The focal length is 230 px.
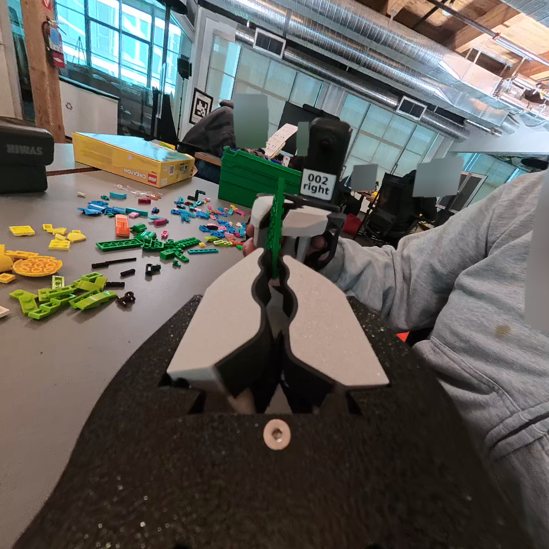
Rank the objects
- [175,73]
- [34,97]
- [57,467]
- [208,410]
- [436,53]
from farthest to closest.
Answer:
[175,73]
[436,53]
[34,97]
[57,467]
[208,410]

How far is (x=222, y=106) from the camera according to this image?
1.82m

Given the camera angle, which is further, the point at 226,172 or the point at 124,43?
the point at 124,43

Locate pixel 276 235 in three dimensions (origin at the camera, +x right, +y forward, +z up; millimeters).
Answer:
(1, 137, 23)

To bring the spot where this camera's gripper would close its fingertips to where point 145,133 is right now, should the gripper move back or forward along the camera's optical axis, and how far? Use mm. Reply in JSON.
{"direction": "forward", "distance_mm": 4230}

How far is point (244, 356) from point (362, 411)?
35 millimetres

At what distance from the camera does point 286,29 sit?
3914 millimetres

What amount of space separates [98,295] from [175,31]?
22.698ft

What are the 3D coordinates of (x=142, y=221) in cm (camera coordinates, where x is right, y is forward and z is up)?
(-21.5, 37.5, 8.6)

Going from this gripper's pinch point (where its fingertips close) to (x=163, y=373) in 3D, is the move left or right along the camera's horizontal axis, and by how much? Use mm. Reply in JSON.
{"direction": "left", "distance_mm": 32}

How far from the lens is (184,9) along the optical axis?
269.5 cm

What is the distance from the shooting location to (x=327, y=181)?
0.877 feet

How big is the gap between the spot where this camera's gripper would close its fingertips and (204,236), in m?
0.29

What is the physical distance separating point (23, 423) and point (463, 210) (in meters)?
0.49

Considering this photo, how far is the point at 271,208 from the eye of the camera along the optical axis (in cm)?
16.1

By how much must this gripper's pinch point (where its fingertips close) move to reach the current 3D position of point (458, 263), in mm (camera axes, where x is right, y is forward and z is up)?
(249, 170, 5)

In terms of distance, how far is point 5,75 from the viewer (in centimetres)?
324.6

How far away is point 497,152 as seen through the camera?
15.197ft

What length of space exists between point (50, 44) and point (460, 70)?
5.48 metres

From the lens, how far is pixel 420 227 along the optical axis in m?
2.74

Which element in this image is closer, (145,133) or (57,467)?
(57,467)

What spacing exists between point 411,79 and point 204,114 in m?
4.01

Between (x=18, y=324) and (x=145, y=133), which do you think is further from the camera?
(x=145, y=133)

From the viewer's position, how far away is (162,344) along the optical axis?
0.07 m

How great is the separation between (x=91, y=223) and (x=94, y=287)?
161 mm

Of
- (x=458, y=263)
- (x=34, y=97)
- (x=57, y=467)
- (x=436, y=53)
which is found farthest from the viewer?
(x=436, y=53)

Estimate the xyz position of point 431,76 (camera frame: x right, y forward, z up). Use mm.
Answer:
(2665, 3907, 3354)
